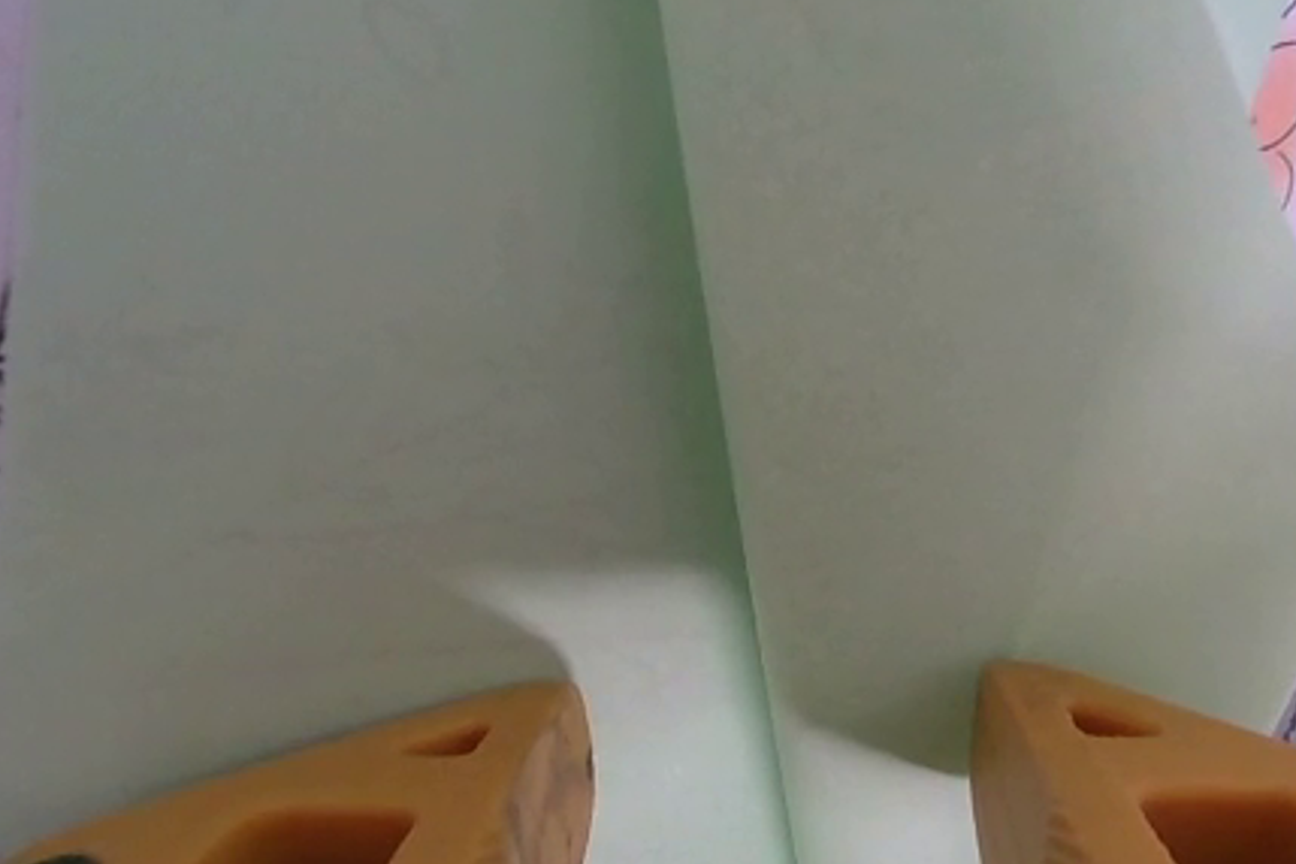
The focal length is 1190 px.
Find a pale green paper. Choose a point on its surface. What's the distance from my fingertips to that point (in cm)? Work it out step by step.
Where the fingertips would meet: pixel (772, 727), depth ≈ 9.3 cm
Pale green paper: pixel (370, 427), depth ≈ 7.6 cm
Ahead = object depth - fingertip depth = 7.6 - 9.3 = -1.7 cm
Right of the fingertips ≈ -2.6 cm
Down from the fingertips ≈ -2.6 cm
Straight-line distance = sqrt(ahead^2 + right^2 + down^2) = sqrt((-1.7)^2 + (-2.6)^2 + (-2.6)^2) = 4.1 cm
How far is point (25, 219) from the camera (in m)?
0.061
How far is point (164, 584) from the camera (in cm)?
7.2
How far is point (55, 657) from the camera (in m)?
0.069
